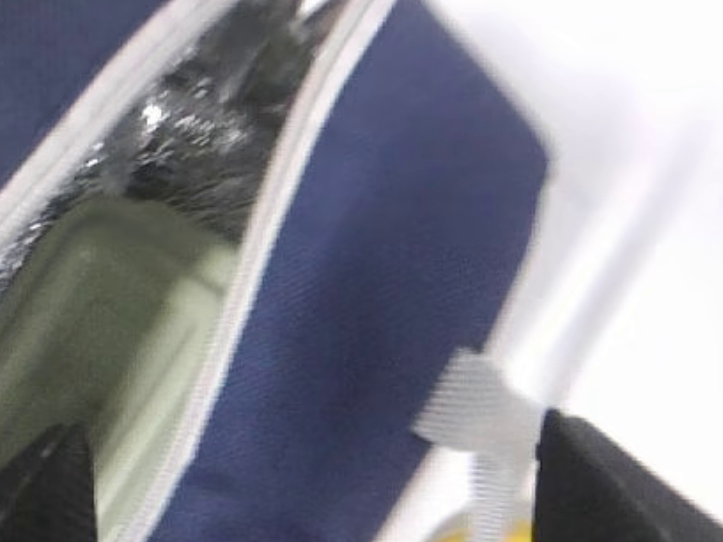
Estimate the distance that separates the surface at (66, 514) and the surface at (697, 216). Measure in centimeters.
26.8 centimeters or so.
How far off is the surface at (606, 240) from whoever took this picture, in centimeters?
32.4 centimeters or so.
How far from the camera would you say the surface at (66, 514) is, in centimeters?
That's 10.3 centimeters.
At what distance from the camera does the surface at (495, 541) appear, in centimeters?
Close to 30.3 centimeters.
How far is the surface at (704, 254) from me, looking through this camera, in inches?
The camera is 12.4 inches from the surface at (704, 254).
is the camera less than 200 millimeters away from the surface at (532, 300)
no
